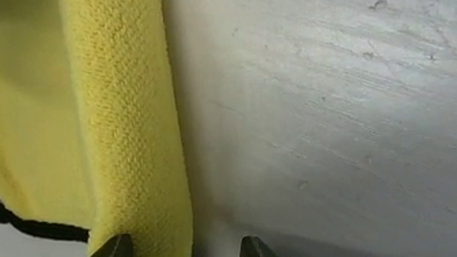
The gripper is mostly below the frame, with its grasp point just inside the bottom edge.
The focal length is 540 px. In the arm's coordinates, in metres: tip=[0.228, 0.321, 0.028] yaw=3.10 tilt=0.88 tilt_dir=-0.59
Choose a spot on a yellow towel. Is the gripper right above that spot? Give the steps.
Yellow towel: at (57, 169)
Spot straight below the gripper: (233, 223)
Offset right in the picture ≈ -0.078 m
Offset up in the picture ≈ -0.004 m
Picture right, in the arm's axes = (cos(yaw), sin(yaw)) = (cos(3.10), sin(3.10)) = (-0.999, 0.042)
Picture up, in the arm's axes = (-sin(yaw), cos(yaw)) = (-0.042, -0.999)
Move = offset right × picture right + offset up × picture up = -0.078 × (-0.999, 0.042) + (-0.004) × (-0.042, -0.999) = (0.078, 0.001) m
Target = tip + move = (0.228, 0.321) + (0.078, 0.001) = (0.306, 0.322) m
Length of the move = √(0.078² + 0.001²) = 0.078 m
Lined up (within 0.02 m)? 0.078 ≥ 0.02, so no
